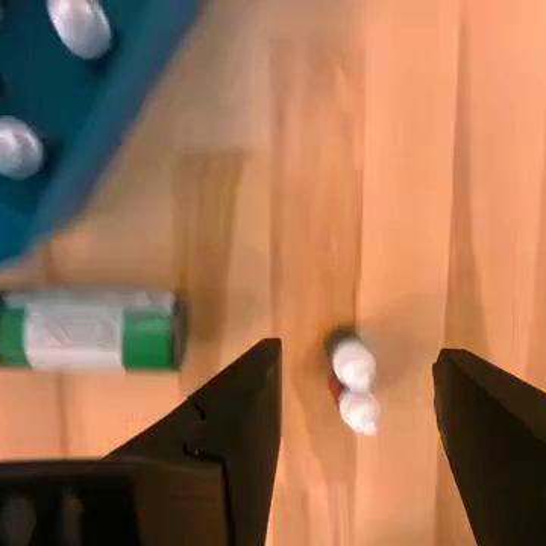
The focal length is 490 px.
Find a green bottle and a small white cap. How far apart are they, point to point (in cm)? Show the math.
Green bottle: pixel (50, 331), depth ≈ 19.1 cm
Small white cap: pixel (357, 402), depth ≈ 20.9 cm
Difference across the image ≈ 12.5 cm
Depth difference = 20.9 - 19.1 = 1.8 cm
Total distance = sqrt(difference across the image^2 + depth difference^2) = sqrt(12.5^2 + 1.8^2) = 12.6 cm
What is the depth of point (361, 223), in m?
0.23
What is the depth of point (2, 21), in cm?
19.9
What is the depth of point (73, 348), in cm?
19.3
